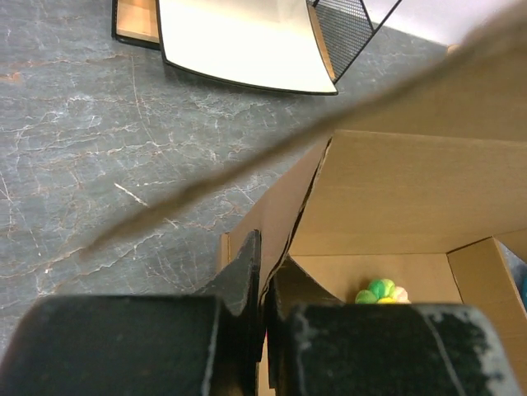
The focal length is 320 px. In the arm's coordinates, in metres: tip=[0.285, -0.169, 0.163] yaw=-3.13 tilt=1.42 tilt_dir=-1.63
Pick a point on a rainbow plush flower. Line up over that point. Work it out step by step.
Rainbow plush flower: pixel (381, 292)
Spot straight below the gripper: (193, 304)
Offset right in the picture ≈ 0.159 m
Offset up in the picture ≈ 0.015 m
Picture right, in the arm's axes = (cos(yaw), sin(yaw)) = (cos(-3.13), sin(-3.13)) = (-1.000, -0.012)
Picture up, in the arm's axes = (-sin(yaw), cos(yaw)) = (0.012, -1.000)
Move = offset right · picture right + offset up · picture up = 0.159 · (-1.000, -0.012) + 0.015 · (0.012, -1.000) = (-0.159, -0.017) m
New position = tip + move = (0.285, -0.169) + (-0.159, -0.017) = (0.126, -0.186) m
Length of the move = √((-0.159)² + (-0.017)²) = 0.160 m
Lined up already (within 0.02 m)? 0.160 ≥ 0.02, so no
